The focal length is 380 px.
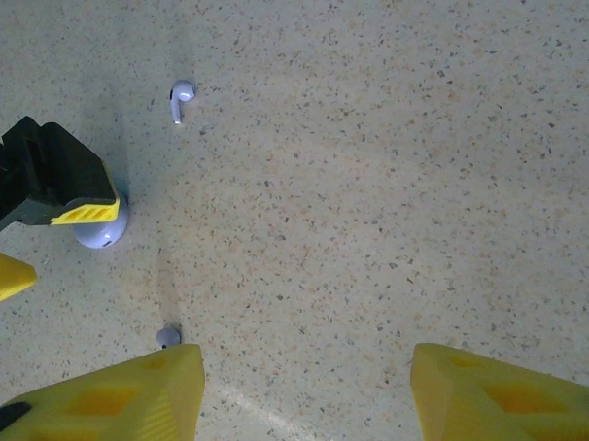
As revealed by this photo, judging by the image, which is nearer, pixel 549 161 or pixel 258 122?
pixel 549 161

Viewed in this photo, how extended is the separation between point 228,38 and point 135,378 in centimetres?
27.7

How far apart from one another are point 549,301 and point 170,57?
314mm

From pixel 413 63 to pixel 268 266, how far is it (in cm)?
15.1

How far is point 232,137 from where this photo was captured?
10.68 inches

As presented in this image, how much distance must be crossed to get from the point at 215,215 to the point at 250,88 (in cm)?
9.4

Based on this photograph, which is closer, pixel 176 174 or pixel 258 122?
pixel 258 122

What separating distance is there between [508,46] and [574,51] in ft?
0.102

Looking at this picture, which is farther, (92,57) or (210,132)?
(92,57)

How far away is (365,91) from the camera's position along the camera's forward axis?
0.235 m

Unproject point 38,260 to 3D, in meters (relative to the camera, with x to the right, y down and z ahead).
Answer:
(-0.227, 0.036, 0.337)

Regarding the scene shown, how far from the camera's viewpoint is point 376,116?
0.750 feet

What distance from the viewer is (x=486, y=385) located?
68mm

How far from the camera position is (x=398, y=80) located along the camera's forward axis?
22.7 cm

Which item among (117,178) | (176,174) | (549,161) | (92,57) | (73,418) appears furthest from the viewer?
(92,57)

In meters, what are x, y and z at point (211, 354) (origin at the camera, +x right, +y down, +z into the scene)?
(-0.054, 0.086, 0.246)

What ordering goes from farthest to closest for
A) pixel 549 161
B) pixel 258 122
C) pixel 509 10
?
pixel 258 122
pixel 509 10
pixel 549 161

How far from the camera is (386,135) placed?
22.4 cm

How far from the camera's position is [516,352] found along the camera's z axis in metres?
0.177

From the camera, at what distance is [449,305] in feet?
0.633

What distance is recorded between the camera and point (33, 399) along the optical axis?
0.215ft

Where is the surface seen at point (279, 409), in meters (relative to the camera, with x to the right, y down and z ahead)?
(-0.009, 0.110, 0.220)

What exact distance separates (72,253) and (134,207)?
7.5cm
